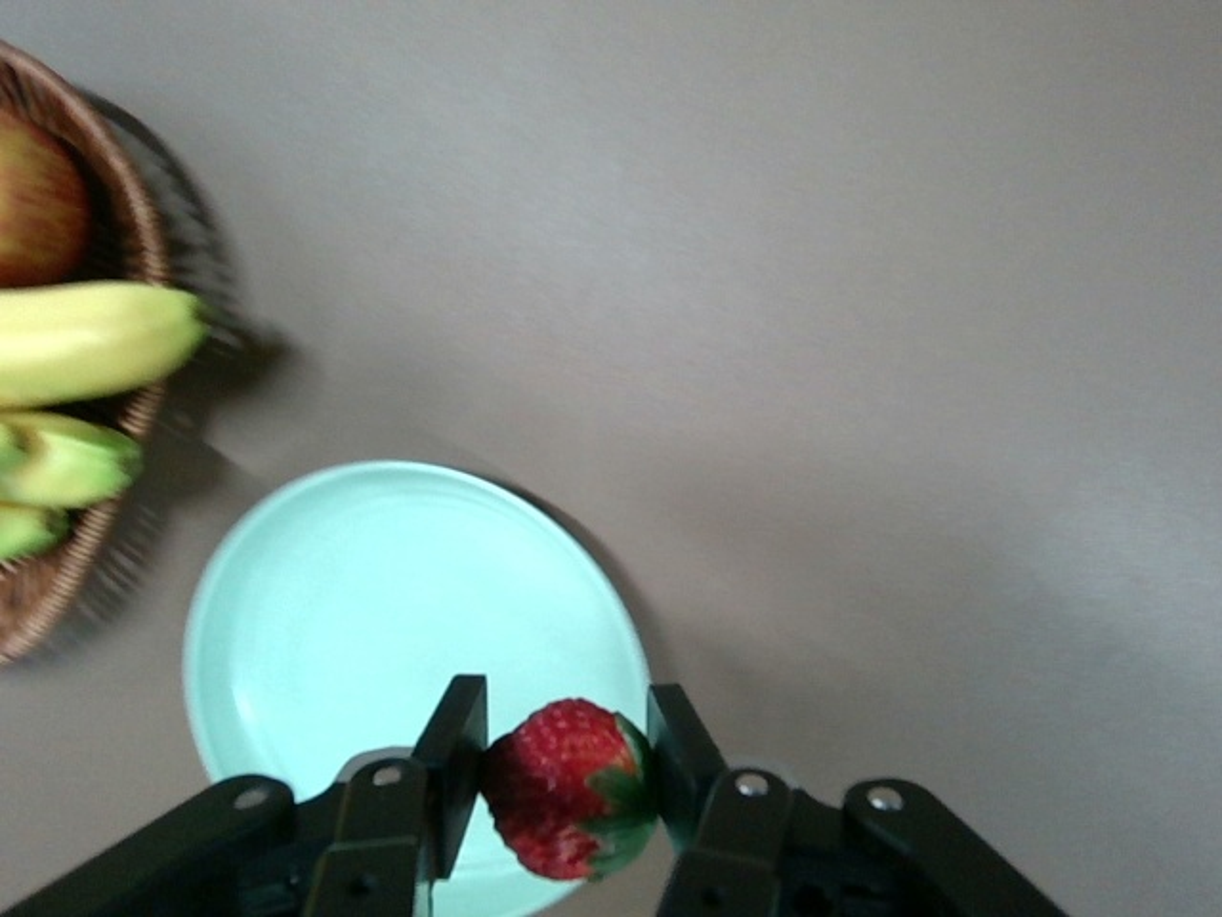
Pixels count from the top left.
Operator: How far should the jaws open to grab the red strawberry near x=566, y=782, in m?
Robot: 0.031m
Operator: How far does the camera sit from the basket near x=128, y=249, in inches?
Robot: 11.9in
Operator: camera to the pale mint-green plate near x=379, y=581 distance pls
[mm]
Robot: 318mm
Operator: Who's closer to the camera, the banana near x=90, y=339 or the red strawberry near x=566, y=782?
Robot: the red strawberry
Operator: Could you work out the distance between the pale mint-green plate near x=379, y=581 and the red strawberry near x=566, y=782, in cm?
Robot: 20.9cm
